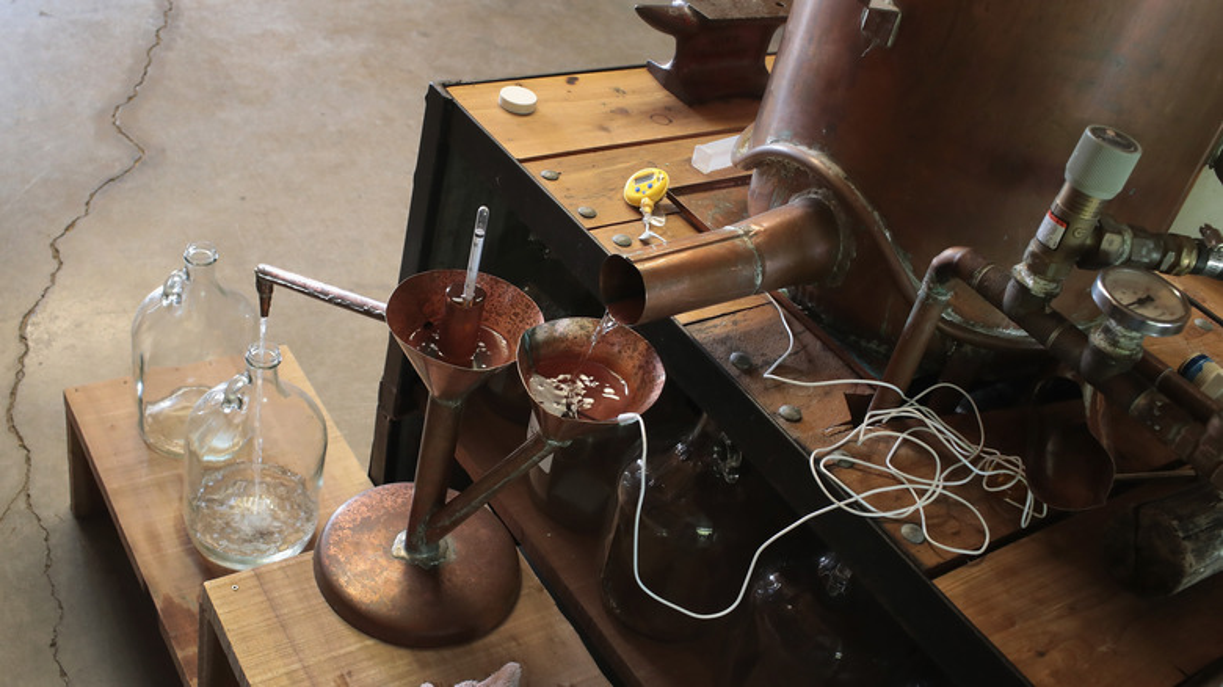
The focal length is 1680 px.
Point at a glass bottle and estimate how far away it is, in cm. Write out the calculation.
Location: (253, 466)
Endpoints: (242, 568), (267, 344)
Size in pixels = sqrt((267 - 242)^2 + (568 - 344)^2) = 225 px
True size: about 28.3 cm
Depth = focal length * true size / size in pixels = 1680 * 28.3 / 225 = 211.3 cm
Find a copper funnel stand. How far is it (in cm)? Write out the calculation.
Location: (441, 523)
Endpoints: (381, 639), (526, 297)
Size in pixels = sqrt((526 - 381)^2 + (639 - 297)^2) = 371 px
True size: about 38.2 cm
Depth = focal length * true size / size in pixels = 1680 * 38.2 / 371 = 173.0 cm
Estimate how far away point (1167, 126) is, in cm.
159.4
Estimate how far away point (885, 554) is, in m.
1.547
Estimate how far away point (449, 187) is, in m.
2.120
